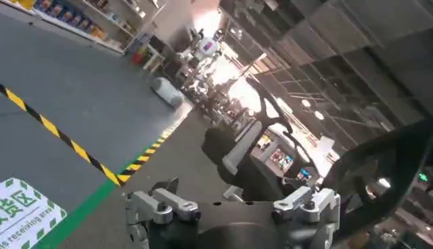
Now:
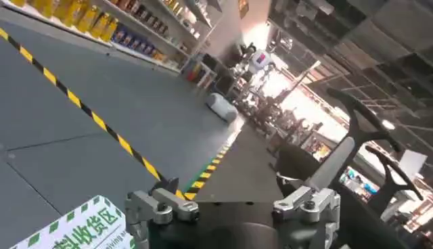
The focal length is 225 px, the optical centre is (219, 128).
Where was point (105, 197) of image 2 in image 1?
[20, 180]
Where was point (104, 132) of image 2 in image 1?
[23, 111]
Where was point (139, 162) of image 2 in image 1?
[66, 143]
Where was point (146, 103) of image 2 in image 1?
[80, 83]
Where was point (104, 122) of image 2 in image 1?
[23, 101]
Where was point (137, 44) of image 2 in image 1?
[69, 16]
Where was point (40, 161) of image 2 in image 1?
out of view
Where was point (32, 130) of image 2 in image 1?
out of view
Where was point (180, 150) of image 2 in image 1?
[117, 134]
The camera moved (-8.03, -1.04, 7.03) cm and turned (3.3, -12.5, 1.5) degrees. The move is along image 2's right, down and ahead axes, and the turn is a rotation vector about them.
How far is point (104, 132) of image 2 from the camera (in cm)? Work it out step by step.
Match in image 1: (23, 111)
Lens distortion: small
Without the rotation = (23, 111) rotated by (-3.3, 12.5, -1.5) degrees = (97, 129)
Shift in x = 97 - 104 = -7 px, too small to triangulate
Estimated depth: about 113.9 cm
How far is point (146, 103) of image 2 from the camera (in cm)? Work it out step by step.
Match in image 1: (80, 83)
Lens distortion: small
Without the rotation = (80, 83) rotated by (-3.3, 12.5, -1.5) degrees = (141, 103)
Shift in x = 141 - 146 = -5 px, too small to triangulate
Estimated depth: about 196.0 cm
